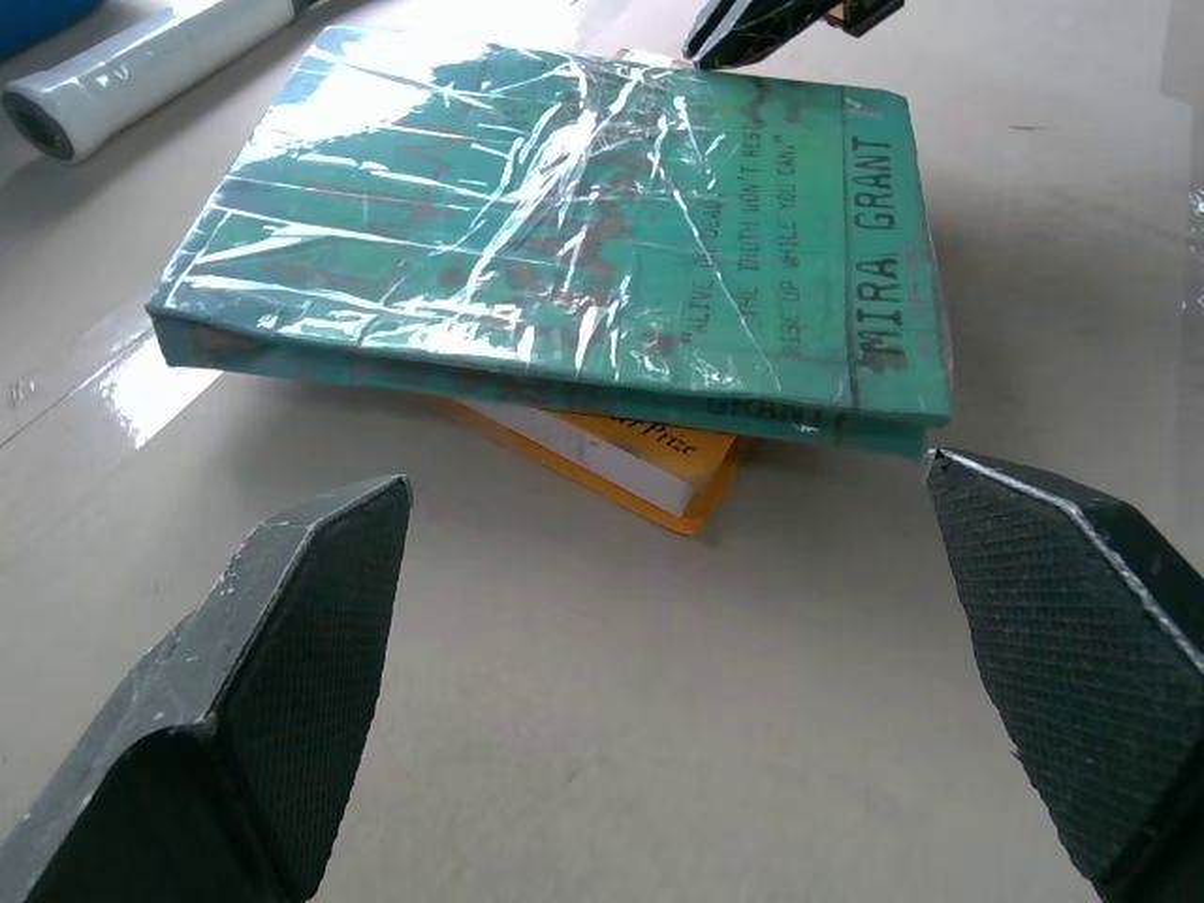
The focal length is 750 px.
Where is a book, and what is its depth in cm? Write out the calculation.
Pixel: (633, 239)
Opposite edges: (218, 190), (935, 277)
Span in the image = sqrt((935 - 218)^2 + (277 - 190)^2) = 722 px
Real span: about 20.4 cm
Depth = focal length * real span / span in the image = 750 * 20.4 / 722 = 21.2 cm
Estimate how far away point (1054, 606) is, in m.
0.073
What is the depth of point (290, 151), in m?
0.221
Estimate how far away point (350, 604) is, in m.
0.078
